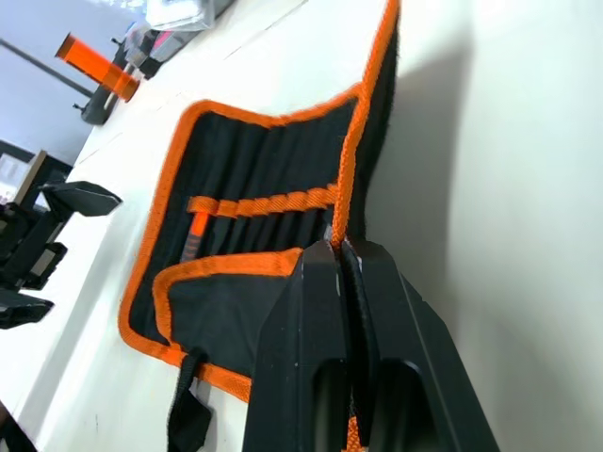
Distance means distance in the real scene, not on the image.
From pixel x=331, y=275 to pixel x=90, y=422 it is two hundred eighty-four millimetres.
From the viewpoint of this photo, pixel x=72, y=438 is two hundred seventy-six millimetres away.
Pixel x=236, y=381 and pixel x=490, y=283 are one hundred nineteen millimetres apart.
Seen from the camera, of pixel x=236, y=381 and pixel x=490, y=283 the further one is pixel x=236, y=381.
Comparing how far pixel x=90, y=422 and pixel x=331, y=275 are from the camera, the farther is pixel x=90, y=422.
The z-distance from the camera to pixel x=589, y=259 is one hundred one millimetres.
